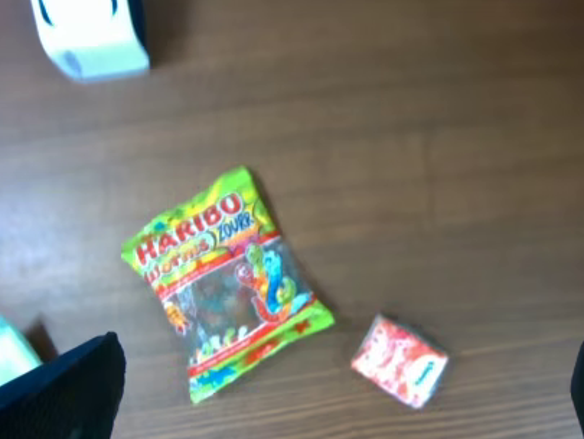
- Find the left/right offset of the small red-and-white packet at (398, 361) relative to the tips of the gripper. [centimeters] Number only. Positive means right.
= +4.3
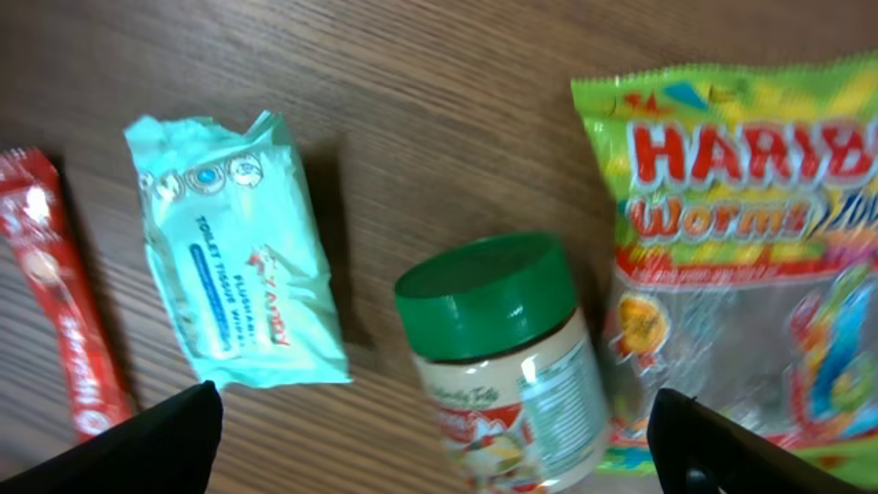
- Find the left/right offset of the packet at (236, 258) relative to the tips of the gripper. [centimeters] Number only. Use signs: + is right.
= -8.4
